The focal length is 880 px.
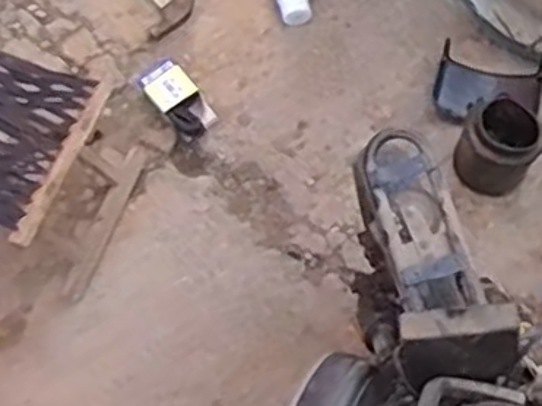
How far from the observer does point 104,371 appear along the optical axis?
1.550 meters

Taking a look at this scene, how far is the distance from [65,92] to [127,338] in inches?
17.82

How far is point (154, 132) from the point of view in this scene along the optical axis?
67.21 inches

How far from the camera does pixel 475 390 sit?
73.0cm

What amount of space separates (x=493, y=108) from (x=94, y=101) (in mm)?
687

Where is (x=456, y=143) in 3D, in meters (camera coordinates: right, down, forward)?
(0.358, -0.114, 1.666)

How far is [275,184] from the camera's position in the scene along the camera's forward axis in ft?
5.515

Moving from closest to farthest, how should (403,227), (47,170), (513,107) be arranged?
1. (403,227)
2. (47,170)
3. (513,107)

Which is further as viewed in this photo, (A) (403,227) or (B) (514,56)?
(B) (514,56)

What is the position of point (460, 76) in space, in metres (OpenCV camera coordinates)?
(0.378, -0.252, 1.716)

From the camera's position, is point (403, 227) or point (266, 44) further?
point (266, 44)

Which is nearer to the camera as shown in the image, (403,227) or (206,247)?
(403,227)

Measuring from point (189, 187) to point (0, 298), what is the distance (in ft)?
1.263

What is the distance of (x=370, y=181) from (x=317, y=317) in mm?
631

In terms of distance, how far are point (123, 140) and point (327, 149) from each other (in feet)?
1.292

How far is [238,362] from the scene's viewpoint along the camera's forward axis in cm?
153.9

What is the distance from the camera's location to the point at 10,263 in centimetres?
161.3

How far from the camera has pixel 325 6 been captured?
72.04 inches

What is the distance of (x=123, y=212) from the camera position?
164.8 cm

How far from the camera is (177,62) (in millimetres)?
1748

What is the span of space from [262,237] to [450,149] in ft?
1.318

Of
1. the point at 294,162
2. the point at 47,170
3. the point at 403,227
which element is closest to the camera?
the point at 403,227

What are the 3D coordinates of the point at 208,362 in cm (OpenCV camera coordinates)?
(-10.8, 27.7, 154.6)
